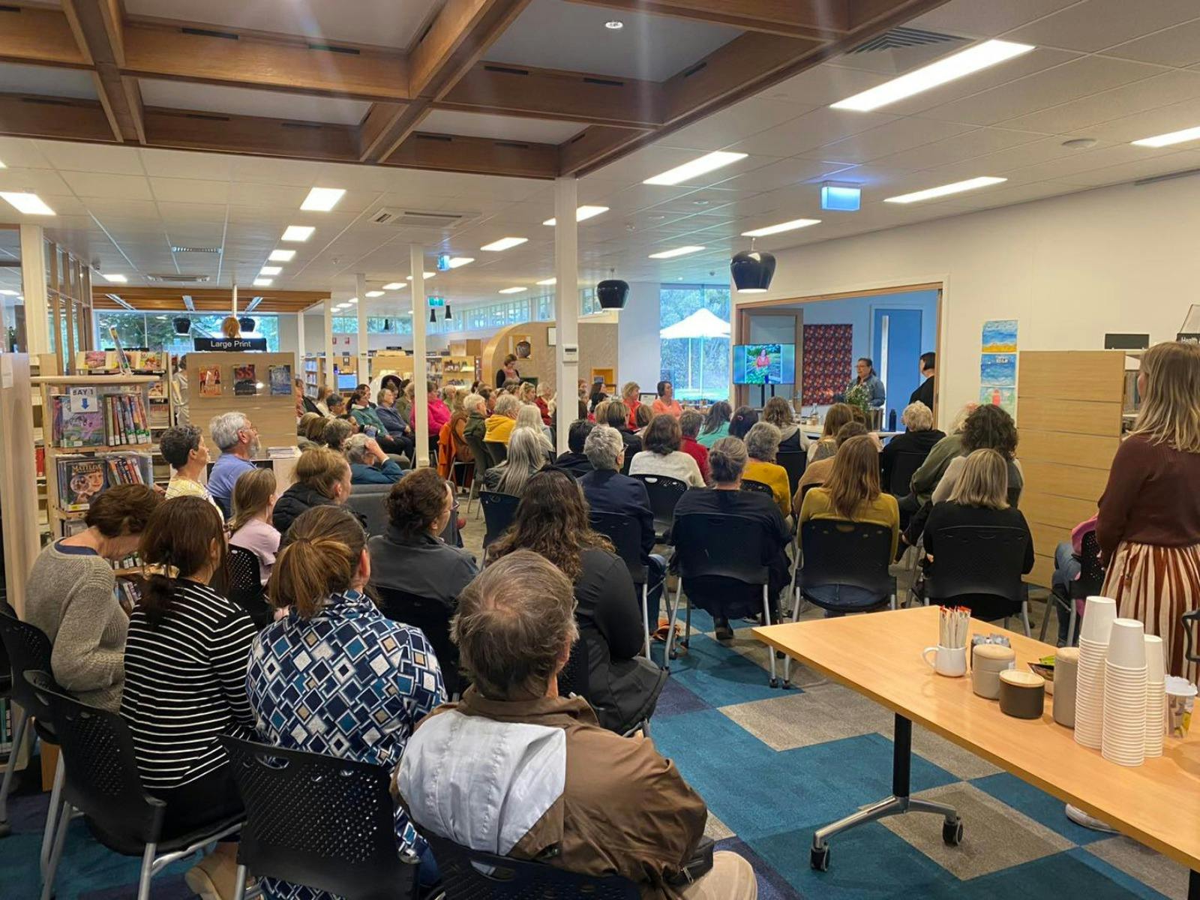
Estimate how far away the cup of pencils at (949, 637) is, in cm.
233.0
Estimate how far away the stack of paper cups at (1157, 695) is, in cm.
183.0
